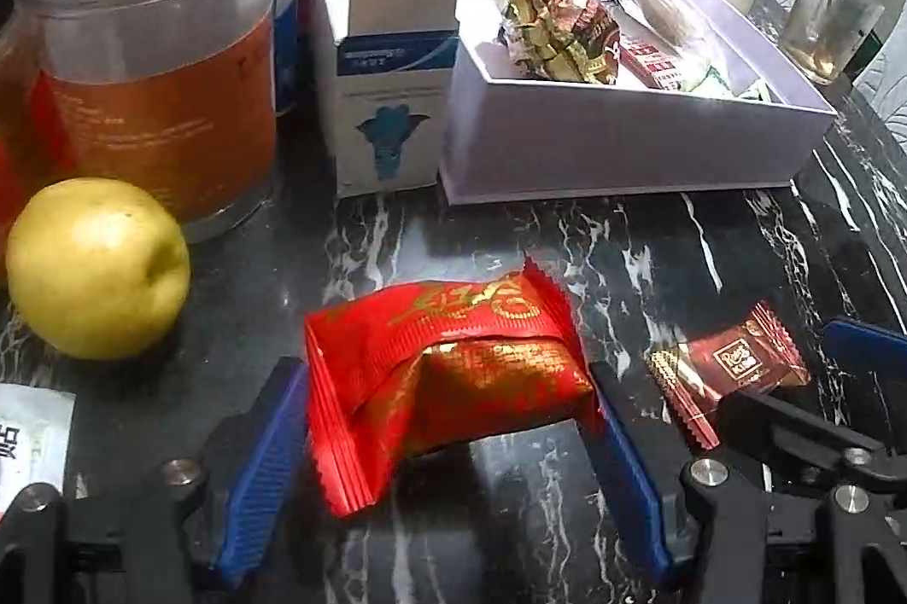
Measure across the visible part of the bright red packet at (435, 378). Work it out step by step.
True size ≈ 5.8 cm
Opposite edges: (308, 421), (575, 331)
Size in pixels = sqrt((575 - 308)^2 + (421 - 331)^2) = 282 px
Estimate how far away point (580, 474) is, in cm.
14.7
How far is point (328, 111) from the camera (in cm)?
18.3
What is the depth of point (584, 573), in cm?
12.6
